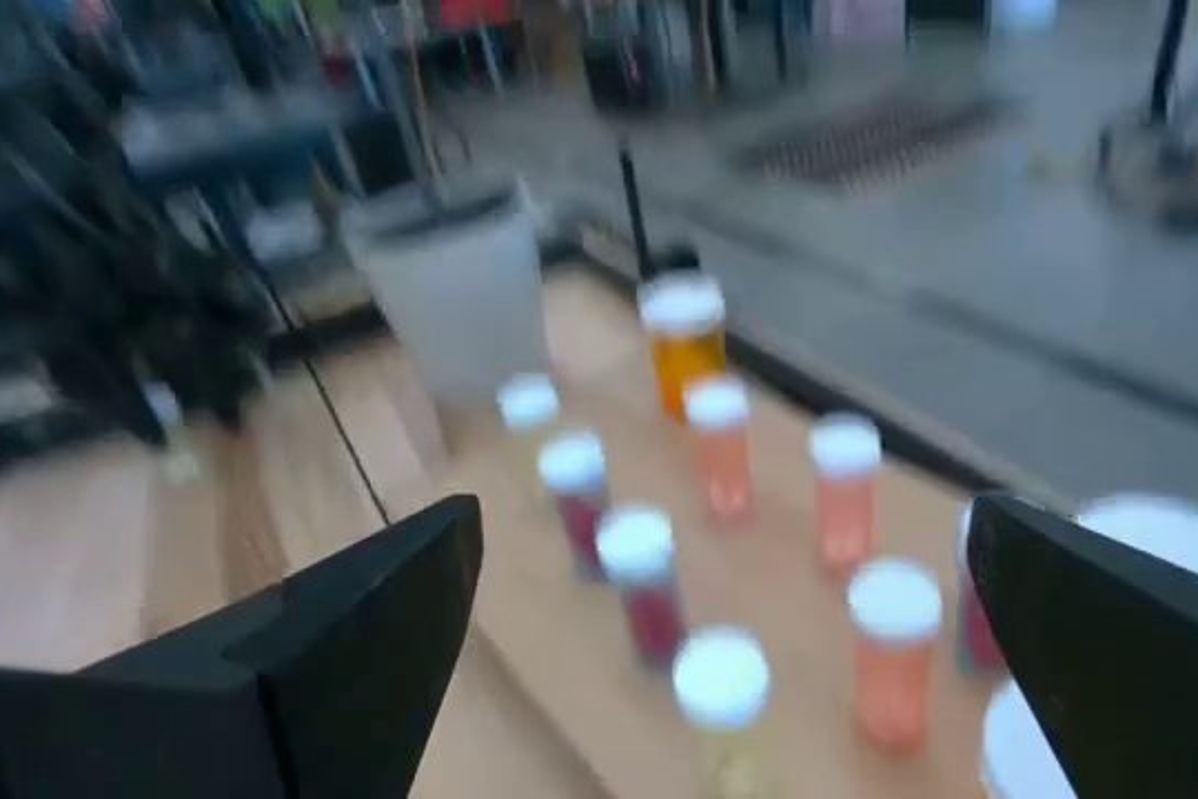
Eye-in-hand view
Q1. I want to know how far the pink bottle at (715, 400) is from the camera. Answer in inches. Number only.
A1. 12.4

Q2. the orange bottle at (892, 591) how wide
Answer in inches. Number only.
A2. 0.9

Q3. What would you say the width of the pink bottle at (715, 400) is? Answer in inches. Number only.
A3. 1.0

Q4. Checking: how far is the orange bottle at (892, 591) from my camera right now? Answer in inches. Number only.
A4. 8.5

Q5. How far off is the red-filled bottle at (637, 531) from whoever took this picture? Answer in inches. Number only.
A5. 9.9

